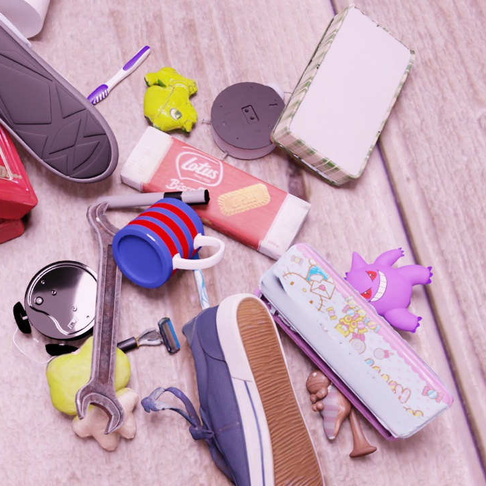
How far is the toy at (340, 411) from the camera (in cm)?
65.8
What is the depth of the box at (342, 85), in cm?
75.9
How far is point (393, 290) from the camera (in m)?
0.664
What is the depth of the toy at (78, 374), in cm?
65.8
